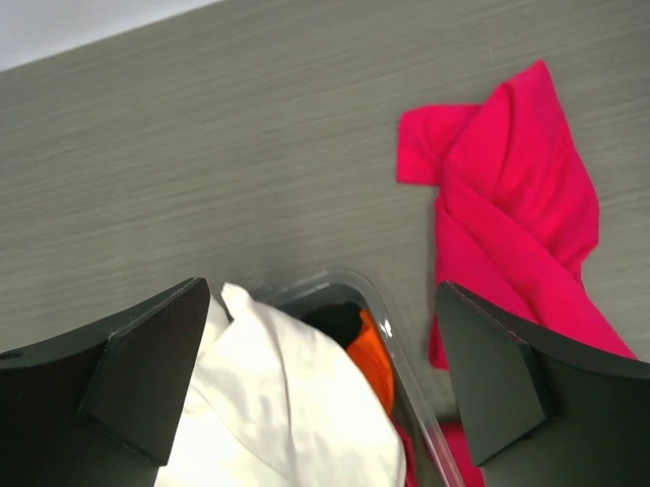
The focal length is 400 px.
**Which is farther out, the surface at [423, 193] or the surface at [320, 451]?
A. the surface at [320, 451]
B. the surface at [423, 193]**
B

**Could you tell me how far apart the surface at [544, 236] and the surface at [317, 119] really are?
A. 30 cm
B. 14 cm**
A

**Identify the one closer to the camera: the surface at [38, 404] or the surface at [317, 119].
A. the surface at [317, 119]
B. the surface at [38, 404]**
B

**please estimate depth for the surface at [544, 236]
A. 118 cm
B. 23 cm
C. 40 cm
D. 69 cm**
C

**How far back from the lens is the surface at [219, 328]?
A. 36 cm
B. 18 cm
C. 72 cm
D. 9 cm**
A

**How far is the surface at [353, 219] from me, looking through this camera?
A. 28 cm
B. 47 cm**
B

